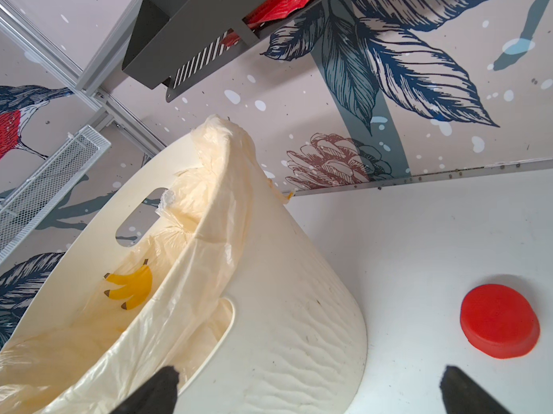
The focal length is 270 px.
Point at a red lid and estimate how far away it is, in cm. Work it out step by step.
Pixel: (500, 320)
Opposite edges: (482, 351), (517, 292)
Size in the image = √((517 - 482)² + (351 - 292)²) = 69 px
True size ≈ 7.0 cm
Distance = focal length × true size / size in the image = 270 × 7.0 / 69 = 27.4 cm
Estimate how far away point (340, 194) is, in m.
0.569
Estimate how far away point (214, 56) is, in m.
0.301
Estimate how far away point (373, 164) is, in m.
0.537
